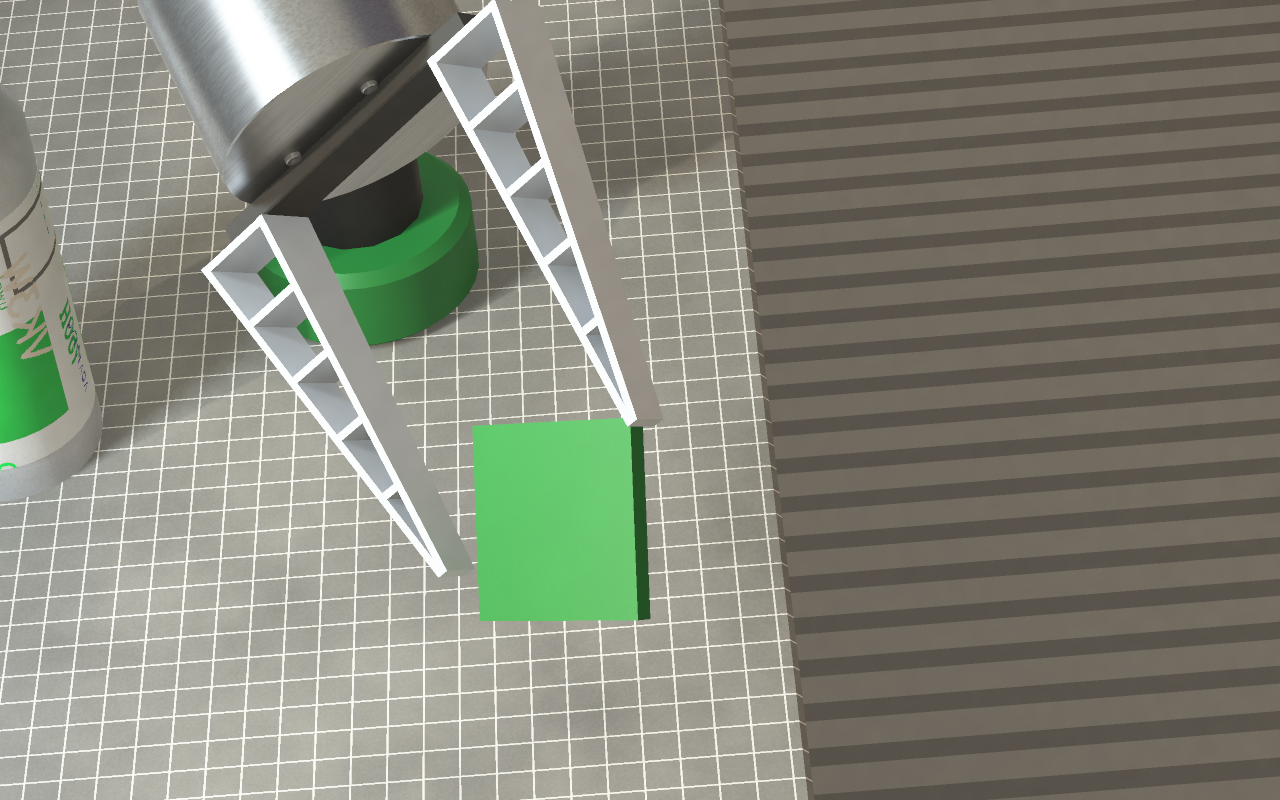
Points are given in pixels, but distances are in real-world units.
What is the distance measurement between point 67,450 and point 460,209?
6.55 inches

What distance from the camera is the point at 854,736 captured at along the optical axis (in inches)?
79.48

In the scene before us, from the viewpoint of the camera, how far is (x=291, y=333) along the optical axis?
2.958ft

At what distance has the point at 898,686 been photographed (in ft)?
6.717

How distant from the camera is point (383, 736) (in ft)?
3.243

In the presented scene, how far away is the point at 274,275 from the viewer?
111.1 cm

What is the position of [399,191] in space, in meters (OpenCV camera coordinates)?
(-0.086, -0.074, 1.104)

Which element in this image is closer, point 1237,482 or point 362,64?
point 362,64

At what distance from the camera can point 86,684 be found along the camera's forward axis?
39.90 inches

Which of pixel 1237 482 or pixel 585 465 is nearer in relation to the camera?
pixel 585 465

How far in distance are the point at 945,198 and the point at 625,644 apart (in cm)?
143.8

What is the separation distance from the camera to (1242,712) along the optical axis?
201.1 centimetres

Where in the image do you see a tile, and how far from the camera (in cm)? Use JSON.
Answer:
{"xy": [561, 521], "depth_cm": 83.4}

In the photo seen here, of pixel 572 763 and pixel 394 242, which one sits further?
pixel 394 242

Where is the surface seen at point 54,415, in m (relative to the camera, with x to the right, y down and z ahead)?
(-0.202, 0.005, 1.065)

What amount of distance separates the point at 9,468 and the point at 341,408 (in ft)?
0.740

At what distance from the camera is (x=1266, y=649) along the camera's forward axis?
6.723 feet

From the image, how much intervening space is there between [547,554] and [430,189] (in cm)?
32.3
